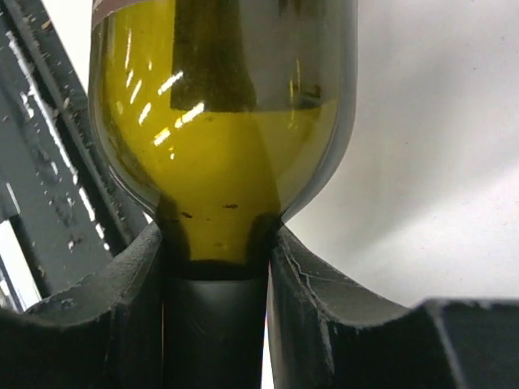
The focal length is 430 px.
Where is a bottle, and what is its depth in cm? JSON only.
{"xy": [223, 40], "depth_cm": 9.0}
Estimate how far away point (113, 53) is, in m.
0.100
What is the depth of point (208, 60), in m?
0.091
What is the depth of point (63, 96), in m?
0.223
